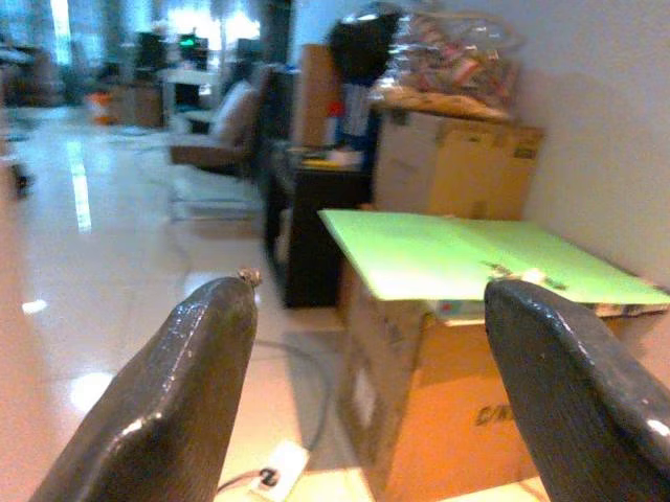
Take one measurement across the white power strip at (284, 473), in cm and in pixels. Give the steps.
Real span ≈ 7.9 cm
Opposite edges: (267, 463), (296, 481)
Span in the image = √((296 - 267)² + (481 - 463)²) = 34 px
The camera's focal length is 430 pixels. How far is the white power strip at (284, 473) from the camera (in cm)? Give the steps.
Depth = focal length · real span / span in the image = 430 · 7.9 / 34 = 99.9 cm
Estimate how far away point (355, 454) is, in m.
1.061
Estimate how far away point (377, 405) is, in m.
0.951
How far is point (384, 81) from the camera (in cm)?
128.0
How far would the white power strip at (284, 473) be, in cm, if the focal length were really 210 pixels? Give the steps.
Depth = focal length · real span / span in the image = 210 · 7.9 / 34 = 48.8 cm
